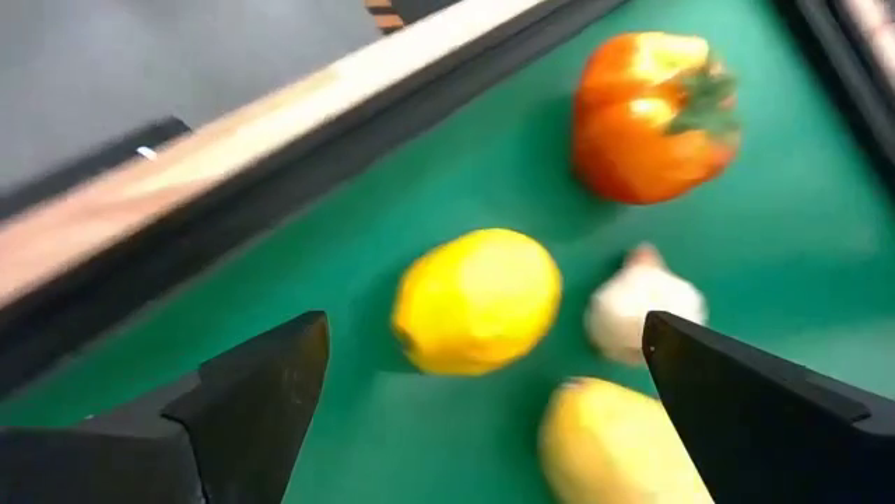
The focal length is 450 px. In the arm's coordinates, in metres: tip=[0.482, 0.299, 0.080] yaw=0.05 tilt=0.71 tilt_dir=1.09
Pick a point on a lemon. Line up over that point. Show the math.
Lemon: pixel (476, 301)
Going straight down, the gripper lands at: (432, 344)
Error right in the picture: about 0.011 m
Error up in the picture: about 0.012 m
Picture right, in the arm's axes = (cos(yaw), sin(yaw)) = (cos(0.05), sin(0.05)) = (0.999, 0.050)
Picture up, in the arm's axes = (-sin(yaw), cos(yaw)) = (-0.050, 0.999)
Move = error right * picture right + error up * picture up = 0.011 * (0.999, 0.050) + 0.012 * (-0.050, 0.999) = (0.010, 0.013) m
Goal = tip + move = (0.482, 0.299) + (0.010, 0.013) = (0.492, 0.312) m
Length of the move = sqrt(0.010^2 + 0.013^2) = 0.016 m
Lined up to begin with (within 0.02 m)? 0.016 < 0.02, so yes
